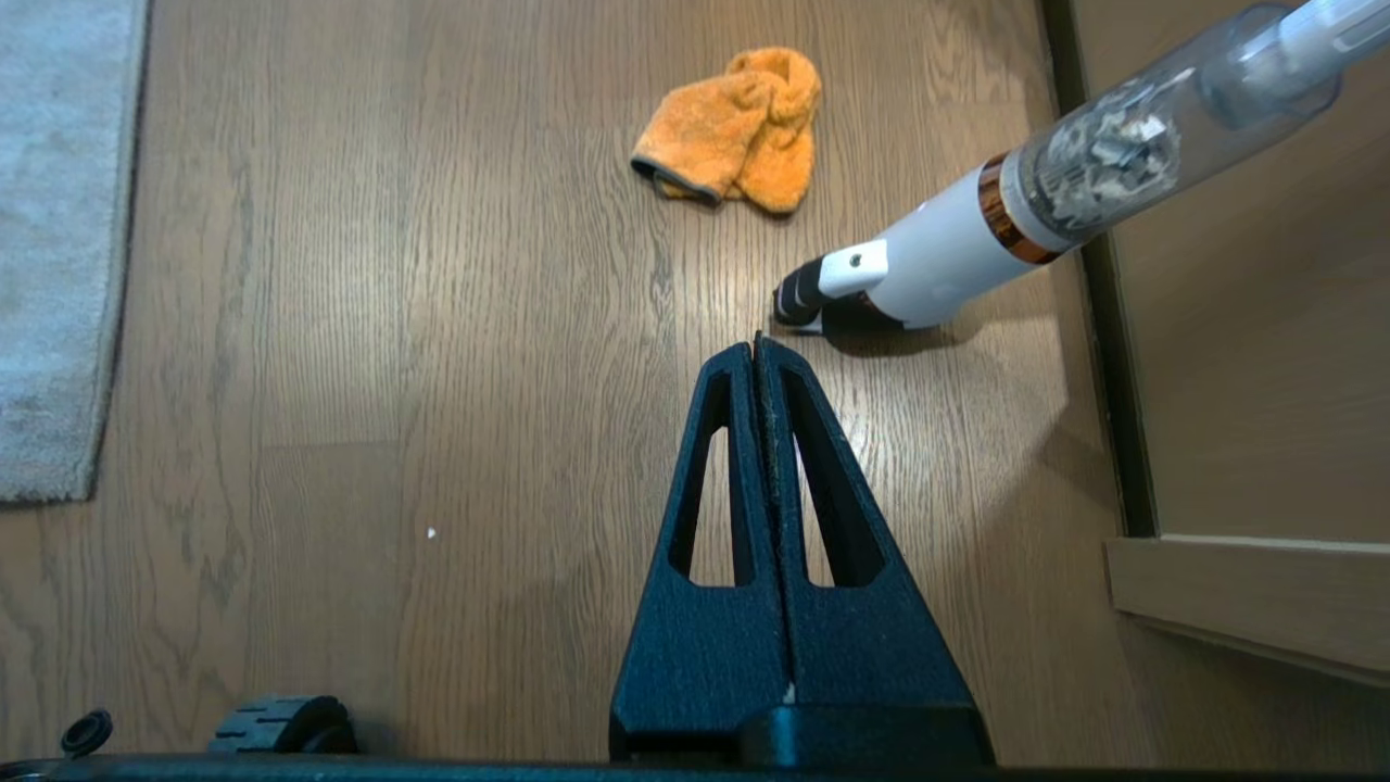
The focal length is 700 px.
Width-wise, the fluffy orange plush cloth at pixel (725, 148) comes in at 15.0 cm.
